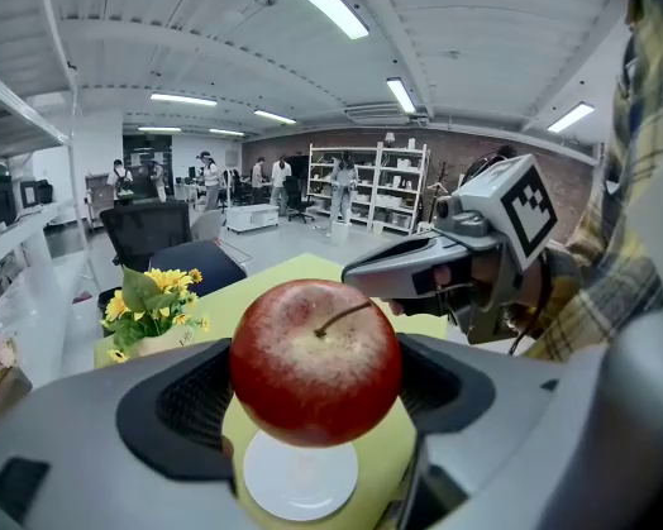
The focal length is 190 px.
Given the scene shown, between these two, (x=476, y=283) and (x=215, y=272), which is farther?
(x=215, y=272)

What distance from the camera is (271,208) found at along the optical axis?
140.12 inches

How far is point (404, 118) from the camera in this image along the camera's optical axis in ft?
10.781

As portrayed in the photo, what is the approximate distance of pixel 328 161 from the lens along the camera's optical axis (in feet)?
14.903

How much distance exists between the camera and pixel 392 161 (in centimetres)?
394.9

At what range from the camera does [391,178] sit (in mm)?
4089

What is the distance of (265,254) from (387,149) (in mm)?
3444

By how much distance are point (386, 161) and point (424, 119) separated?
1227 mm

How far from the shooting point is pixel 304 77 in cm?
241.5

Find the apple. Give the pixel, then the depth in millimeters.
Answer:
[315, 361], 57 millimeters

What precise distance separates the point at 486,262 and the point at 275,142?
20.679ft

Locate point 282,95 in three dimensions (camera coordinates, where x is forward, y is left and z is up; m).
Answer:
(2.995, 0.926, 3.499)

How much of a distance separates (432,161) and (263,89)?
3.783m

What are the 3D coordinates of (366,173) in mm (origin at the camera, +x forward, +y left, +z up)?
(4293, -873, 2171)

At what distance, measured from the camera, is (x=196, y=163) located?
4384 millimetres

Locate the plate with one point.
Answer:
(301, 480)

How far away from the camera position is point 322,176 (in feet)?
15.498

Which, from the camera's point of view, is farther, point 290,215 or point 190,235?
point 290,215

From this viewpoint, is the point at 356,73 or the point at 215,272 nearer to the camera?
the point at 215,272
